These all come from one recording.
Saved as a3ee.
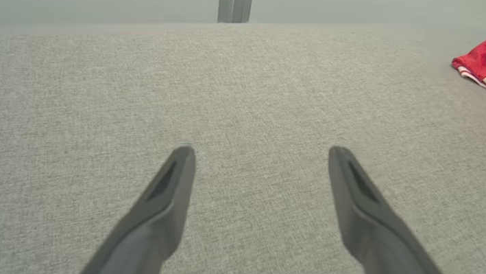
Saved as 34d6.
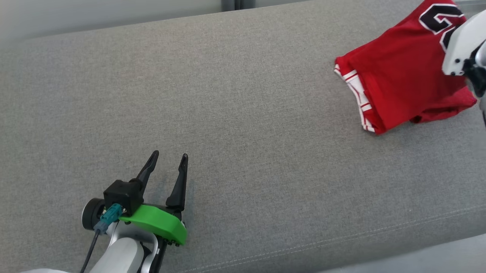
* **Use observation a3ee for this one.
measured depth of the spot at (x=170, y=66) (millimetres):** 292
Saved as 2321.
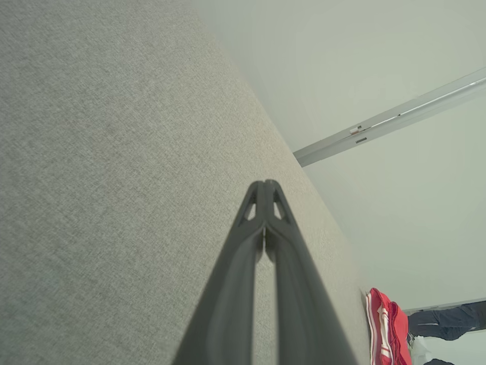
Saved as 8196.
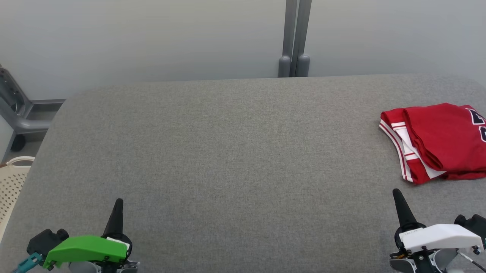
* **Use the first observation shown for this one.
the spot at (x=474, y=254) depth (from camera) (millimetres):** 191
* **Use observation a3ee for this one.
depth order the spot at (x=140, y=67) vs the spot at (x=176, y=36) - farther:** spot at (x=176, y=36)
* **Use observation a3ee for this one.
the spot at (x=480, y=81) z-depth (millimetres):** 357
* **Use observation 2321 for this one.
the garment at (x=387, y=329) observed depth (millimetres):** 483
